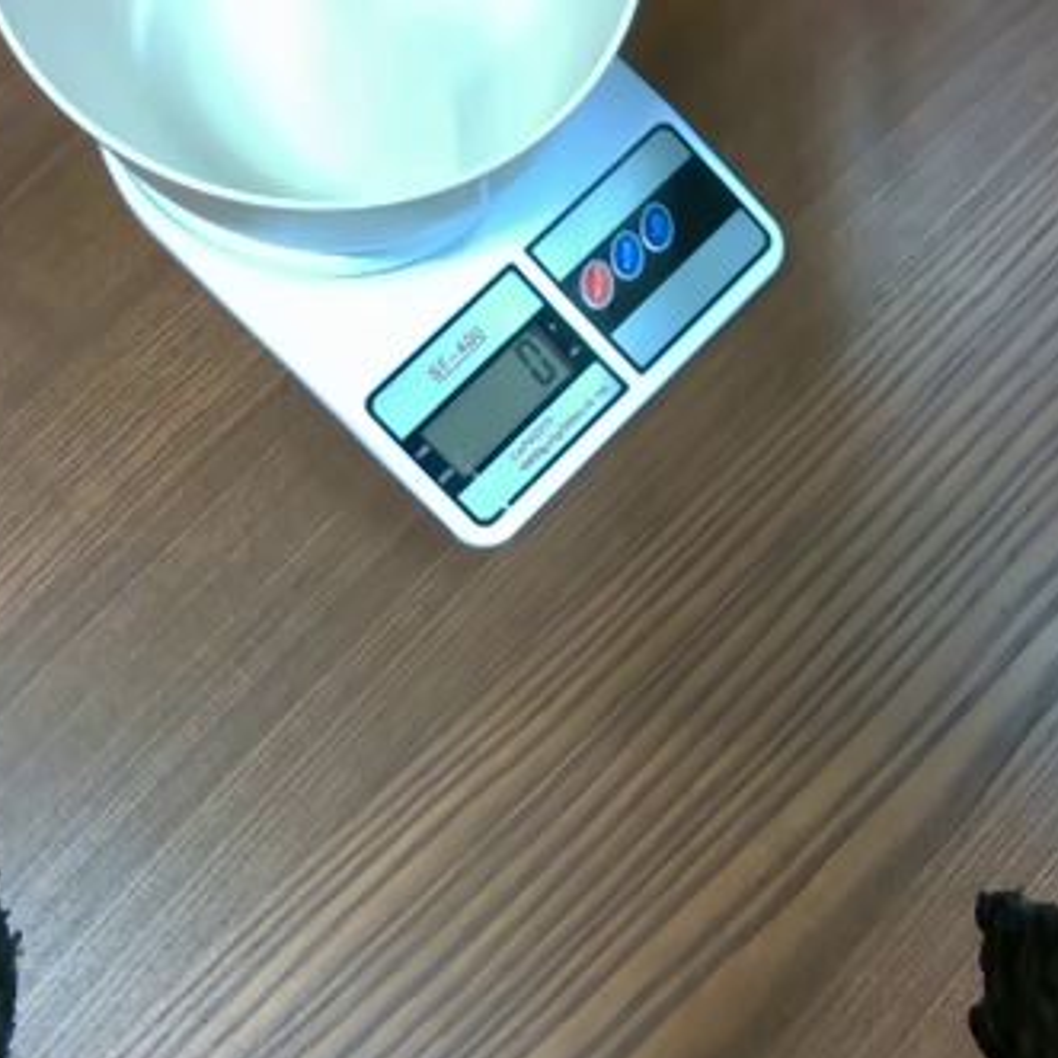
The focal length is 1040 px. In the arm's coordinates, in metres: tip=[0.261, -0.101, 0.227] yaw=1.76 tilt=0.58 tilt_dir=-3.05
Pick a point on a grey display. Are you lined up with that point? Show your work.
Grey display: pixel (522, 381)
Going straight down, the gripper lands at: (467, 774)
Offset right in the picture ≈ 0.015 m
Offset up in the picture ≈ 0.124 m
Picture right, in the arm's axes = (cos(yaw), sin(yaw)) = (cos(1.76), sin(1.76)) = (-0.188, 0.982)
Picture up, in the arm's axes = (-sin(yaw), cos(yaw)) = (-0.982, -0.188)
Move = offset right · picture right + offset up · picture up = 0.015 · (-0.188, 0.982) + 0.124 · (-0.982, -0.188) = (-0.125, -0.009) m
New position = tip + move = (0.261, -0.101) + (-0.125, -0.009) = (0.136, -0.110) m
Length of the move = √((-0.125)² + (-0.009)²) = 0.125 m
Lined up (within 0.02 m)? 0.125 ≥ 0.02, so no
